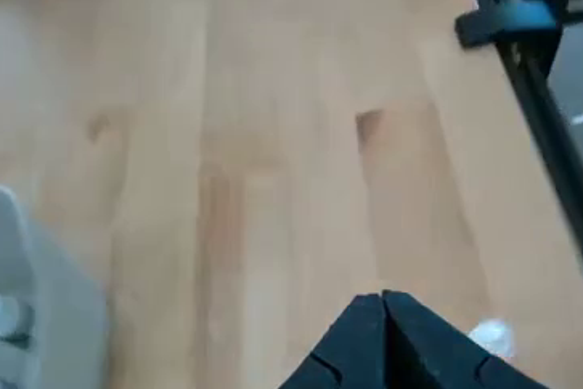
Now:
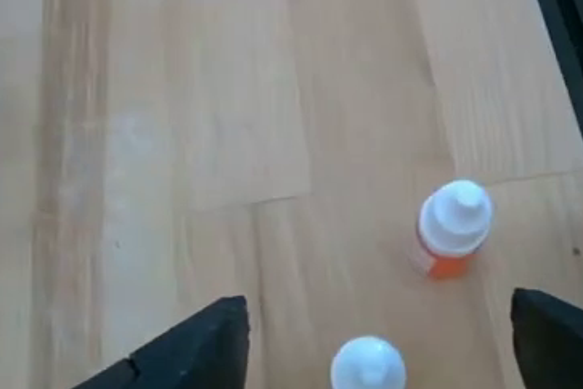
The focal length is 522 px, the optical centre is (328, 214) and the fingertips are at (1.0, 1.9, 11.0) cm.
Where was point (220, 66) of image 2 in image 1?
[319, 238]
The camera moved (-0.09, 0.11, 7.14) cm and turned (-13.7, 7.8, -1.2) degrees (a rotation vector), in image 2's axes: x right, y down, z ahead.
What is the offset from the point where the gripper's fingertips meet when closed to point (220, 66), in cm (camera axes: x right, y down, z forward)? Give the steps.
Same point in image 1: (319, 238)
Lens distortion: small
With the camera's turn undone = (319, 238) rotated by (13.7, -7.8, 1.2) degrees = (247, 110)
Shift in y = 110 − 66 = 44 px
Pixels from centre = 110 − 214 = -104 px
Depth = (focal length × move down − pixels from centre × move ahead) ÷ shift = (522 × 0.11 − (-104) × 7.14) ÷ 44 = (57.42 − (-742.56)) ÷ 44 = 799.98 ÷ 44 = 18.2 cm
Right of the camera = (x − centre x) × depth ÷ focal length = (220 − 328) × 18.2 ÷ 522 = -3.8 cm
Down from the camera = (y − centre y) × depth ÷ focal length = (66 − 214) × 18.2 ÷ 522 = -5.2 cm
From the fingertips = (right, down, depth) − fingertips = (-3.8, -5.2, 18.2) − (1.0, 1.9, 11.0) = (-4.8, -7.1, 7.2) cm
Between the fingers? no
